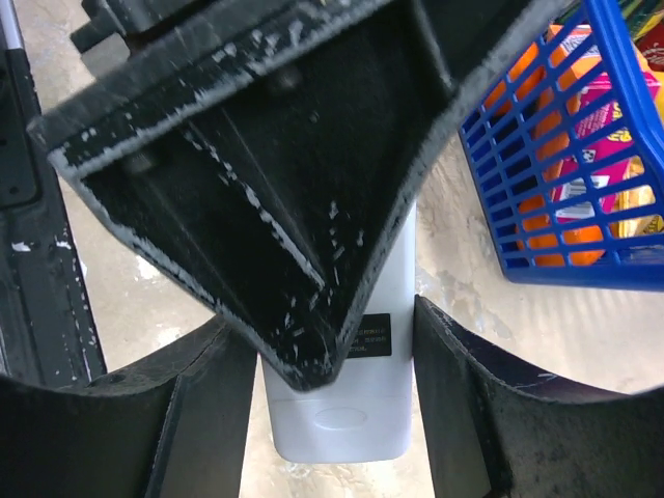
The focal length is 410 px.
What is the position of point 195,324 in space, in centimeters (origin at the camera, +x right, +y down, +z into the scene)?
(-11.7, 5.6, 32.9)

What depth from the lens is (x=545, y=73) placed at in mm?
272

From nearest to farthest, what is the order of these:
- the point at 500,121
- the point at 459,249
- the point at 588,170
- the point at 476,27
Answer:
the point at 476,27
the point at 588,170
the point at 500,121
the point at 459,249

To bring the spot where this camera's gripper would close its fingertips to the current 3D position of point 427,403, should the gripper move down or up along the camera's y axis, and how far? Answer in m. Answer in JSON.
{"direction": "down", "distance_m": 0.025}

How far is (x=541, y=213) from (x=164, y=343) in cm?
30.7

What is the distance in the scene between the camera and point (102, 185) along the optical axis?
68mm

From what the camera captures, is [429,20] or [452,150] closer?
[429,20]

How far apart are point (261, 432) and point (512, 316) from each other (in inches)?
9.67

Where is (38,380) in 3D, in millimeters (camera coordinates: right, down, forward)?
(-223, 92, 298)

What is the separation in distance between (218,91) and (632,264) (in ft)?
0.840

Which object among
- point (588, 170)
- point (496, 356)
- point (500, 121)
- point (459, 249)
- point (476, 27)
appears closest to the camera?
point (476, 27)

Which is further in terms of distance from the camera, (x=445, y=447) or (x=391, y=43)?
(x=445, y=447)

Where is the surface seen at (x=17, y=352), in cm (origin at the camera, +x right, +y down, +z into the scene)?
(-23.8, 7.2, 29.7)

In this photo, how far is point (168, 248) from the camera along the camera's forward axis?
7.9cm

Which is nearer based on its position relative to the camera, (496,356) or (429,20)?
(429,20)

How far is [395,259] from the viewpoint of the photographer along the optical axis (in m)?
0.124

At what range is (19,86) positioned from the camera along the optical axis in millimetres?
325

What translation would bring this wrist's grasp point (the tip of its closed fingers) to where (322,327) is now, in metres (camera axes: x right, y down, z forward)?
(-0.003, 0.000, -0.050)

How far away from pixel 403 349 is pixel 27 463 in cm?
10.9

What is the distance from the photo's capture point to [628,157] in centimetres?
21.6

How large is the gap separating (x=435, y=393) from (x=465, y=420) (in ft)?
0.086

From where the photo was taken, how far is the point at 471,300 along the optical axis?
1.234 feet

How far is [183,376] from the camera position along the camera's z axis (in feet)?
0.251

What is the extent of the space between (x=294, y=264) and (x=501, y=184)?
299 millimetres

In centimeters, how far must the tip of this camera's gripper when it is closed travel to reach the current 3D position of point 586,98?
20.7

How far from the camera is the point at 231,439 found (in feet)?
0.344

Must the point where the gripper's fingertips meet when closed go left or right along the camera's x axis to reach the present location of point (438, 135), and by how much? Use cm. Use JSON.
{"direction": "right", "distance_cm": 1.9}
